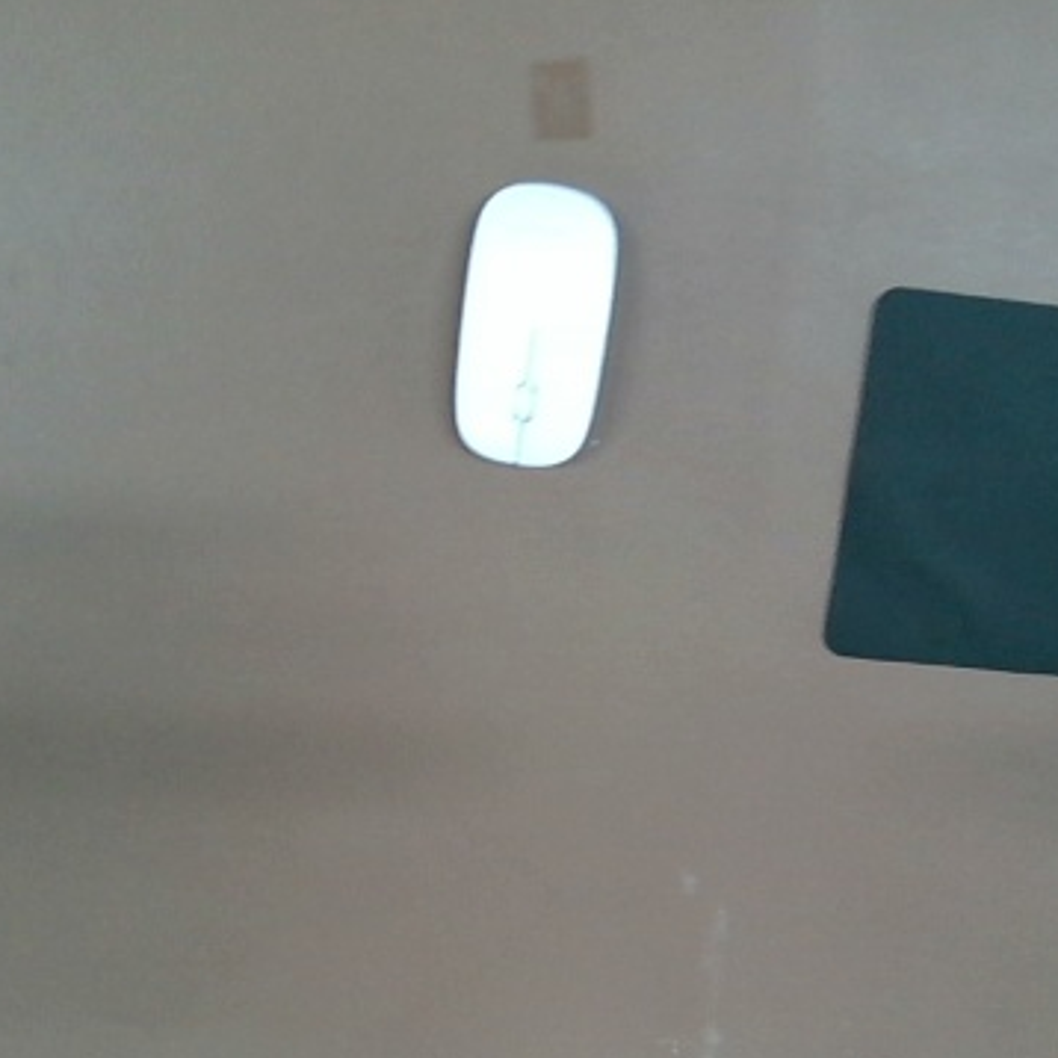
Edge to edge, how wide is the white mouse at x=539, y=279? roughly 2.4 inches
